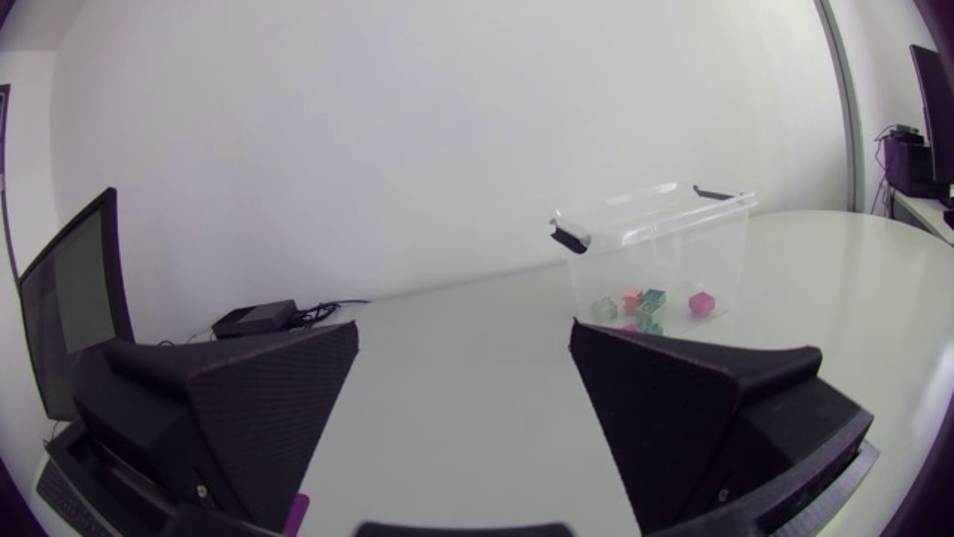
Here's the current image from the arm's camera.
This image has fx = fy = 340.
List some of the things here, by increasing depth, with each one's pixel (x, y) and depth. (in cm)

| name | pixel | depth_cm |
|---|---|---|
| clear plastic box | [665, 258] | 35.1 |
| pink dice | [631, 300] | 37.4 |
| green dice | [644, 313] | 38.1 |
| pink dice | [701, 305] | 38.1 |
| green dice | [604, 311] | 38.6 |
| black power adapter | [273, 316] | 68.4 |

